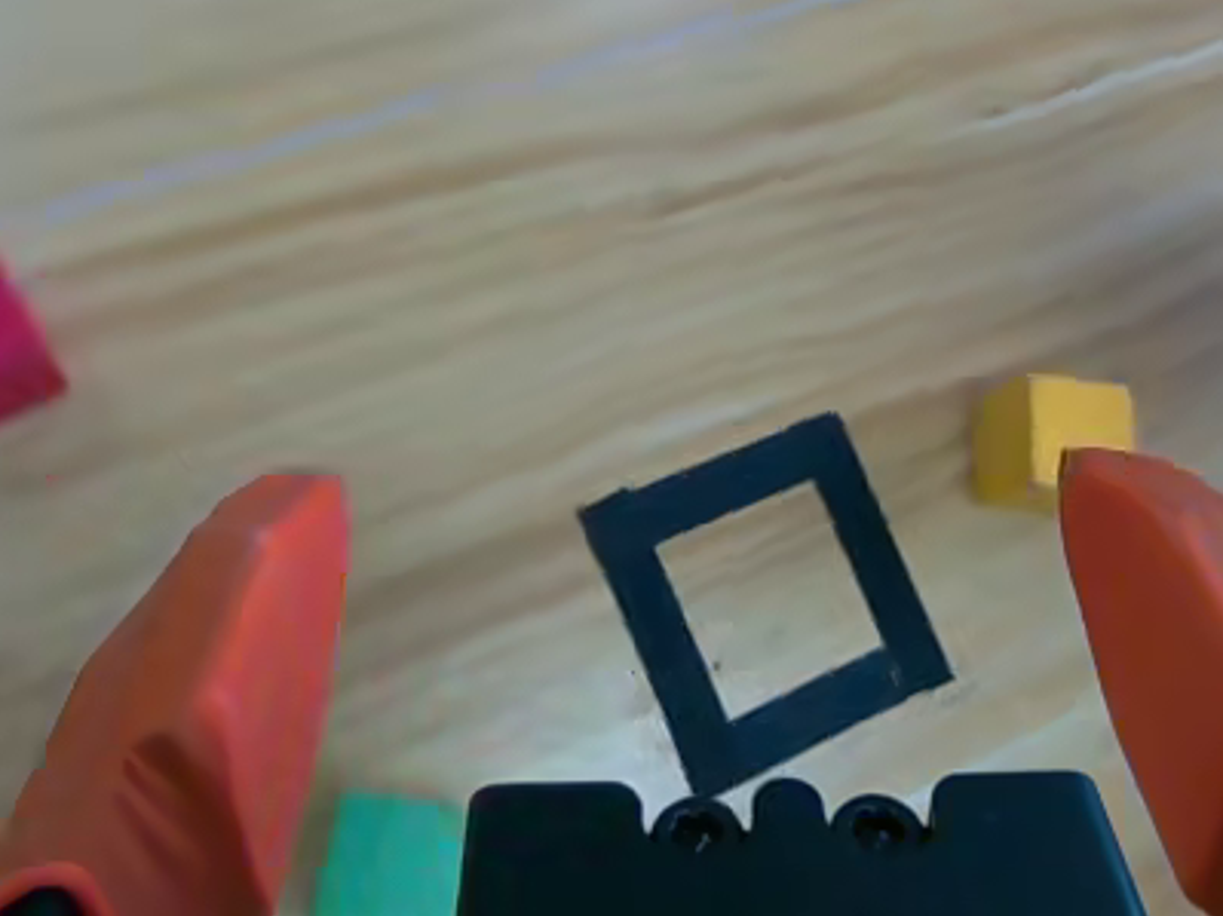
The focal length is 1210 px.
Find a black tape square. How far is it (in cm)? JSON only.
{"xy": [727, 749], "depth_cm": 39.6}
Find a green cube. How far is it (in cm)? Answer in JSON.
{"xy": [384, 893], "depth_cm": 32.5}
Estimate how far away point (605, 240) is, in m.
0.430
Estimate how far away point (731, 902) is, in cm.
7.3
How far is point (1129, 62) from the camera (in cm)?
50.2
